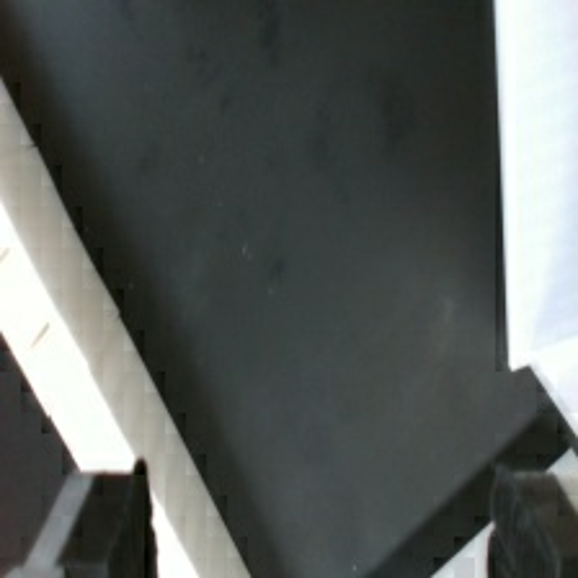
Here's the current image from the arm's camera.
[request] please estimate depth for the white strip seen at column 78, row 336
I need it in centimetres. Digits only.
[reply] 15.4
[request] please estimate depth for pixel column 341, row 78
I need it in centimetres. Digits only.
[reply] 16.4
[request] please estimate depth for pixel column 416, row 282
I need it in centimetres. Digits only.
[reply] 18.1
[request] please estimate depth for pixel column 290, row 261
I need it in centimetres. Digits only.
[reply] 17.8
